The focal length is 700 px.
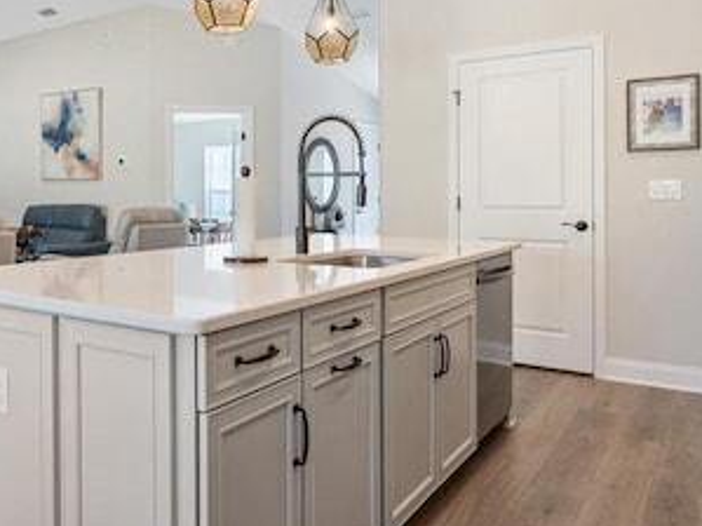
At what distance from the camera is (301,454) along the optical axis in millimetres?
1799

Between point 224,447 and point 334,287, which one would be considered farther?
point 334,287

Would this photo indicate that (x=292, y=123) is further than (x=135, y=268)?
Yes

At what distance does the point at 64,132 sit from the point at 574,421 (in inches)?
258

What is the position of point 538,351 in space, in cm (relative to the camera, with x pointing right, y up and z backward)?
(114, -54, -495)

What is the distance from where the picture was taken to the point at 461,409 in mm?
2972

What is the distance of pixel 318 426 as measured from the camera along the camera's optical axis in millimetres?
1894

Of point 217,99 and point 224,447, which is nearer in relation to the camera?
point 224,447

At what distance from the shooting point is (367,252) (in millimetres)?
3006

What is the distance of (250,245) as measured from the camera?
8.13ft

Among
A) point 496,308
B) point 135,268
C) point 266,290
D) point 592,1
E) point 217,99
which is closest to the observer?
point 266,290

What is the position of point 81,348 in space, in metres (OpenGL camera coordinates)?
(-0.63, -0.20, -1.57)

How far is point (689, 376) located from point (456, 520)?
2.46 meters

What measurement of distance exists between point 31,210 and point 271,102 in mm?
3223

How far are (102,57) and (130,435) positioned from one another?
7248 millimetres

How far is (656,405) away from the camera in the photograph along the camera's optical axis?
430cm

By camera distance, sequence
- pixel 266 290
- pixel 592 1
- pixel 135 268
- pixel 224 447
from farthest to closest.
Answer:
pixel 592 1, pixel 135 268, pixel 266 290, pixel 224 447

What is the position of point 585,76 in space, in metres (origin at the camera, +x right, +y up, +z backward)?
(1.39, 1.17, -4.63)

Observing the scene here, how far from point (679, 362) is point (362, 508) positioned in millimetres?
3070

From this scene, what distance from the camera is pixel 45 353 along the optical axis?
5.31 feet

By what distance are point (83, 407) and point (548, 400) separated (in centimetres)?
318

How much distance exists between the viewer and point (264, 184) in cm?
812

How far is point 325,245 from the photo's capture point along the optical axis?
3111mm
